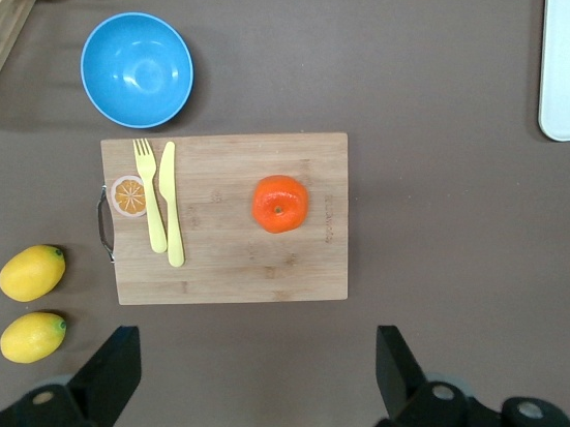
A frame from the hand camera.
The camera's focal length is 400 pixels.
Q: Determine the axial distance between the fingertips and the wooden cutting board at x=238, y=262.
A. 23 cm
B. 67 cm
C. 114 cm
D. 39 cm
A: D
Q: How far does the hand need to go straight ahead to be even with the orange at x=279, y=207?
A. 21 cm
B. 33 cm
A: B
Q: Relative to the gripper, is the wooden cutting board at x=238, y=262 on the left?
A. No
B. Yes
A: B
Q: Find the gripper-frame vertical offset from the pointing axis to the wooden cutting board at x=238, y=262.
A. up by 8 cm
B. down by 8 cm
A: B
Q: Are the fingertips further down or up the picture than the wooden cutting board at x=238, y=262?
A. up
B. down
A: B
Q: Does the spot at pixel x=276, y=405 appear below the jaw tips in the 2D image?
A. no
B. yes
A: B
